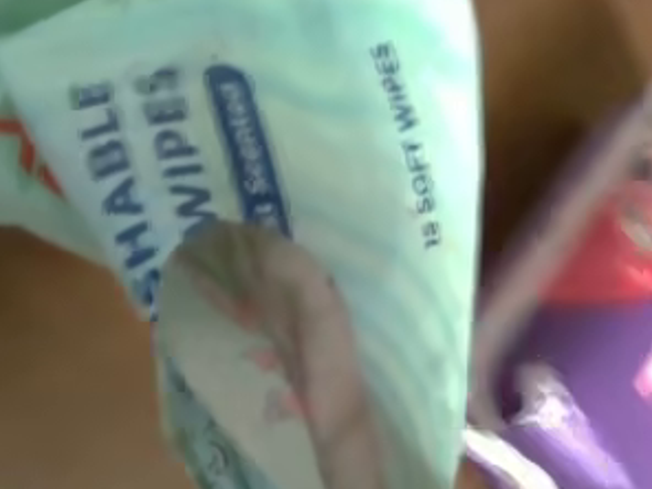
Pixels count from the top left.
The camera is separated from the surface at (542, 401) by 150 mm.
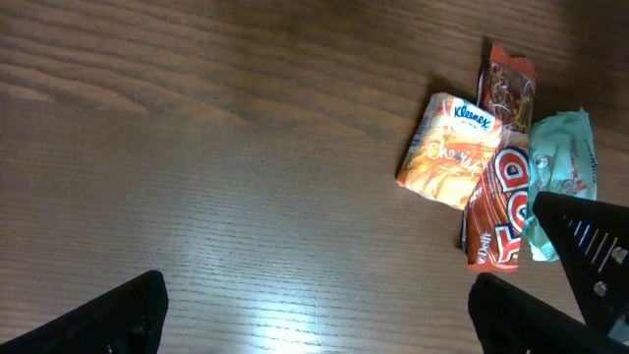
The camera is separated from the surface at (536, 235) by 241 mm.
